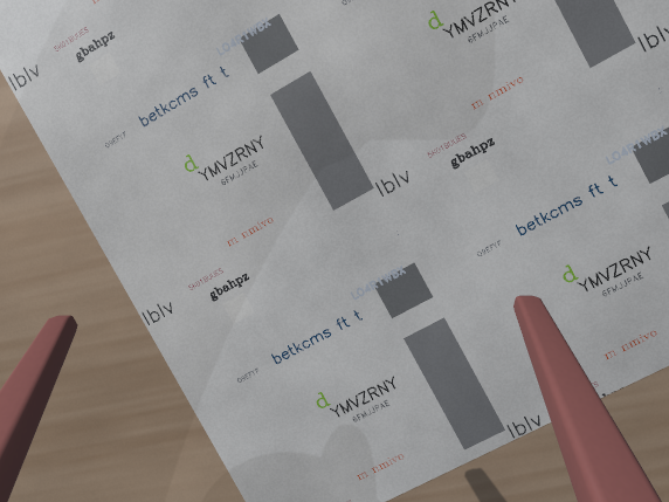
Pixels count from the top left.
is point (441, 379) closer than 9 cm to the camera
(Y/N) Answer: N
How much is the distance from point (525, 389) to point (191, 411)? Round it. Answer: 12 cm
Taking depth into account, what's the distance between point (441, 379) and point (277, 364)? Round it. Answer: 6 cm
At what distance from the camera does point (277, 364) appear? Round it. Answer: 20 cm
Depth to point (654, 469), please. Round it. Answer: 19 cm
